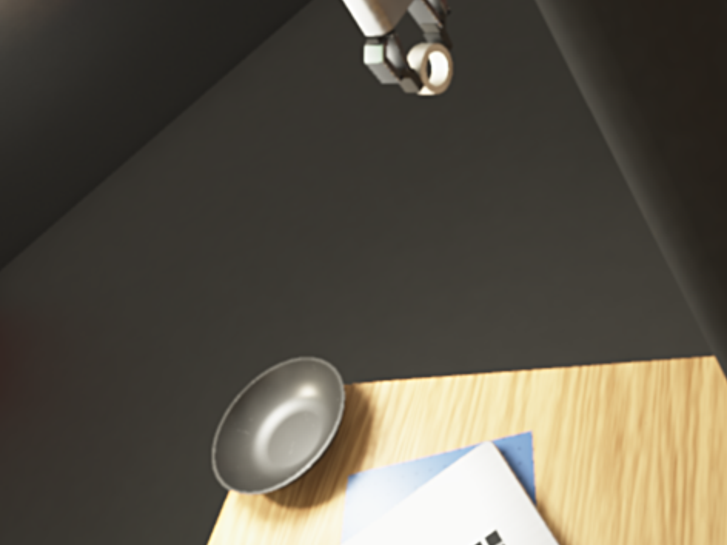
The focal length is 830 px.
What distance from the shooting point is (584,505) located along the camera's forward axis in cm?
77.9

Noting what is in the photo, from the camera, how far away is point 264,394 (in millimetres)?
1103

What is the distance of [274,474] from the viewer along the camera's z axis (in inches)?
40.25

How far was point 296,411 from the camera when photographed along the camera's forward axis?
1.08 meters

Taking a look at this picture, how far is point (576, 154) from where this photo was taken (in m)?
2.19

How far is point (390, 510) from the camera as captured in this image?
0.88 meters

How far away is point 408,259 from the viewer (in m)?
2.27

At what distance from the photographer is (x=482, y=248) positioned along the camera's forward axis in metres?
2.14
